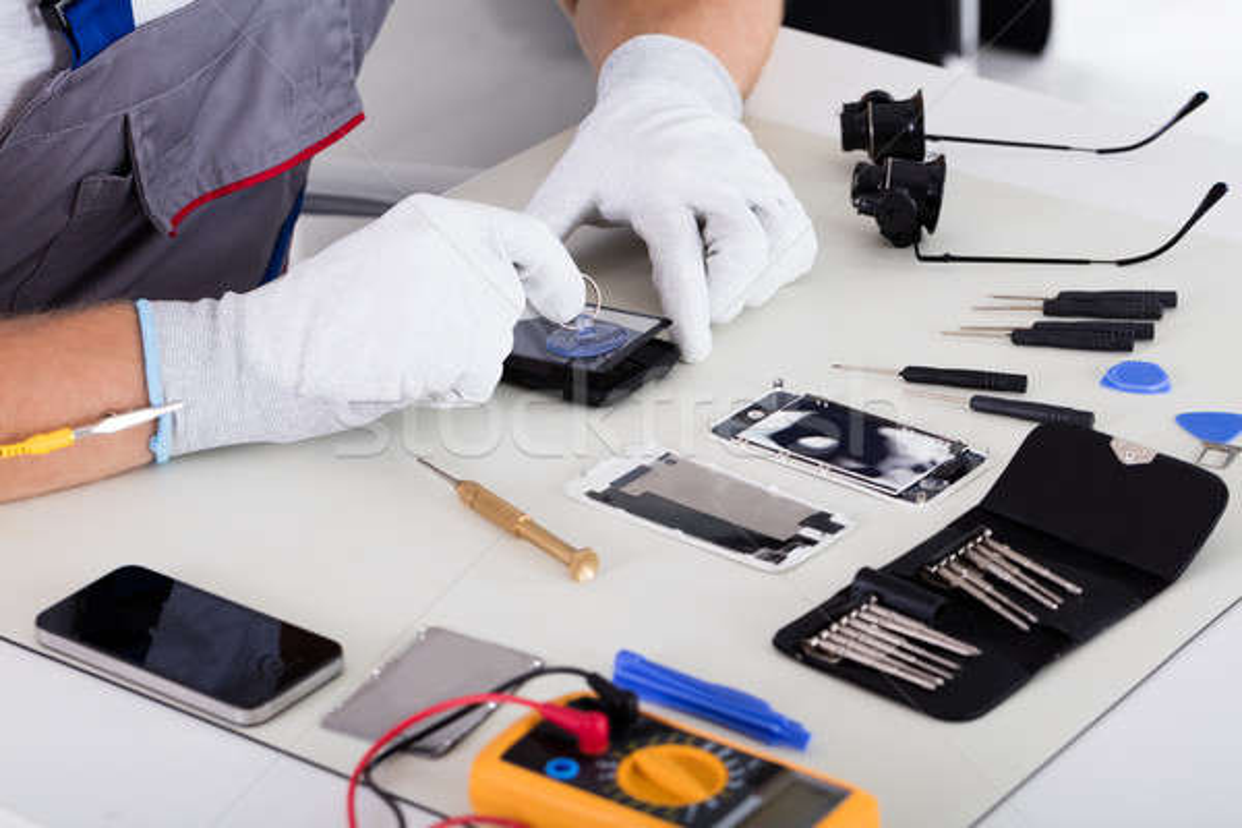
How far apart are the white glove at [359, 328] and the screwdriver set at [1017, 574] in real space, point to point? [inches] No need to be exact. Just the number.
11
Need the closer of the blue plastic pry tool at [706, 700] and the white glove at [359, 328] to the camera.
blue plastic pry tool
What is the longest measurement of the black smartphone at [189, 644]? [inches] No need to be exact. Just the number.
4
